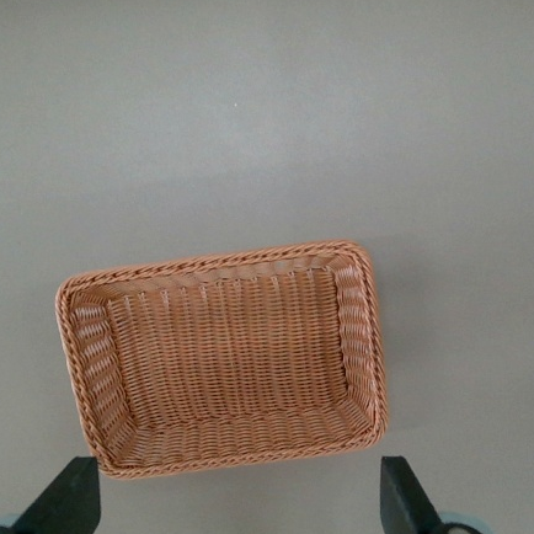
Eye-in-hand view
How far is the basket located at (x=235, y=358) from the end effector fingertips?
From the fingertips, the distance to the basket located at (x=235, y=358) comes to 0.417 m.
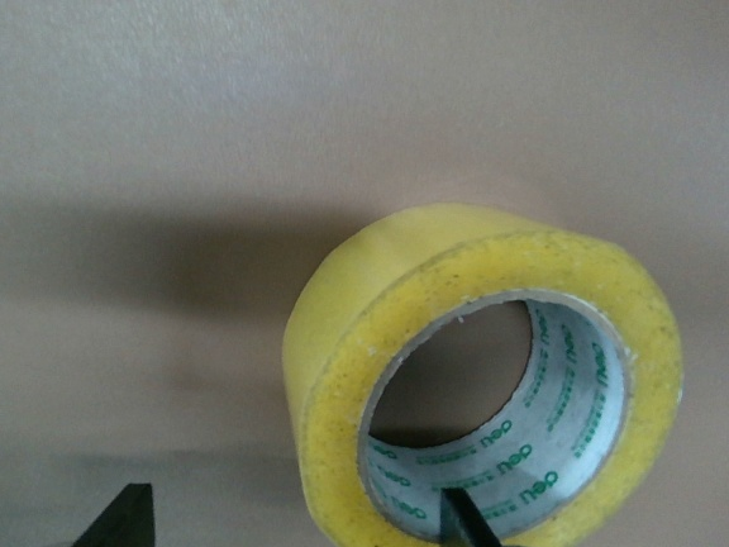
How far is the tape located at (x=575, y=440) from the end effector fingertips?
From the fingertips, the distance to the tape located at (x=575, y=440) comes to 0.091 m.
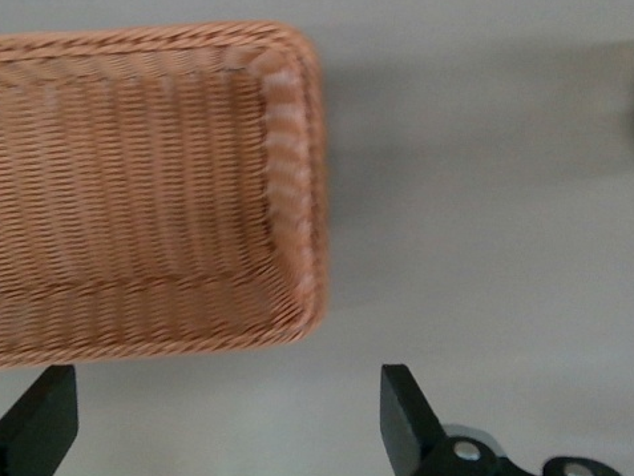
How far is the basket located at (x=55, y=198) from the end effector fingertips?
From the fingertips, the distance to the basket located at (x=55, y=198) comes to 0.287 m.
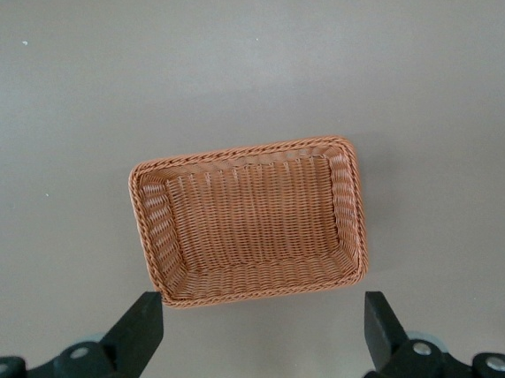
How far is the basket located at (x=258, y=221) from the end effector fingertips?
From the fingertips, the distance to the basket located at (x=258, y=221) comes to 0.417 m.
